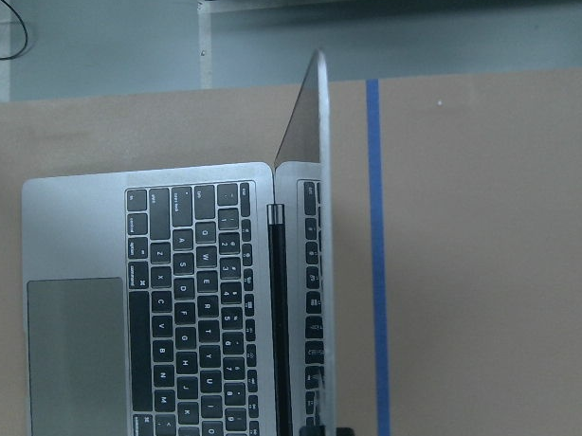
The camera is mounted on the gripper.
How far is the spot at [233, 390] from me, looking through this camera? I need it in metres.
0.340 m
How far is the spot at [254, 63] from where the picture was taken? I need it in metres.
1.174 m
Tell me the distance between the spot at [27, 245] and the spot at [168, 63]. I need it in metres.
0.949 m
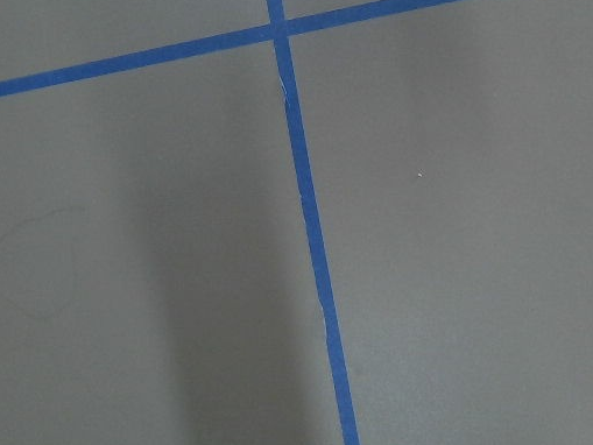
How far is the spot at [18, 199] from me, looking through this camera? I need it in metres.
0.386 m
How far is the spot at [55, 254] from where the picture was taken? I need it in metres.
0.387 m
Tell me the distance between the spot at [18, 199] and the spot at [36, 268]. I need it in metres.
0.050 m
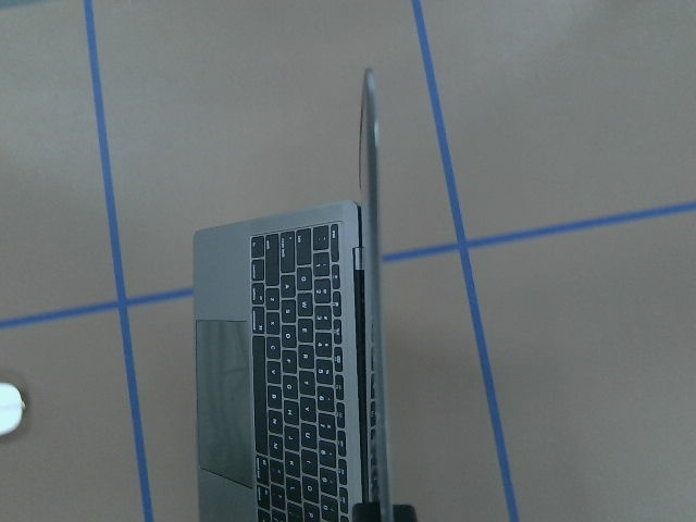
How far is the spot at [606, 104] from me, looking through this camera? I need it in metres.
0.538 m
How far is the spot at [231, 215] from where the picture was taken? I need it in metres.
0.543 m
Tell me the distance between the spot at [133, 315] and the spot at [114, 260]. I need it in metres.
0.064 m
